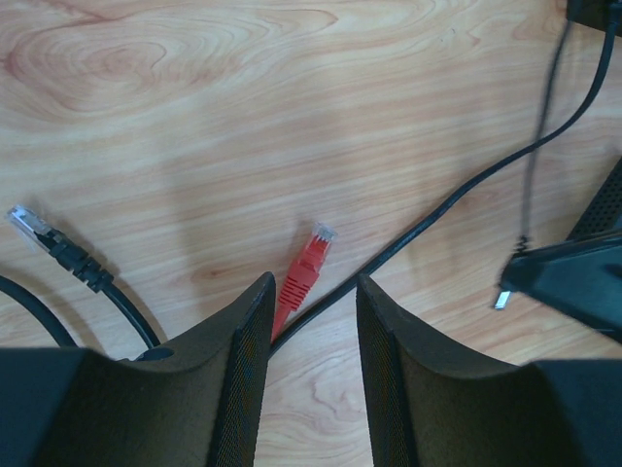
The Euclidean distance from the gripper fingertips to the red plug at x=303, y=272 is 31 millimetres.
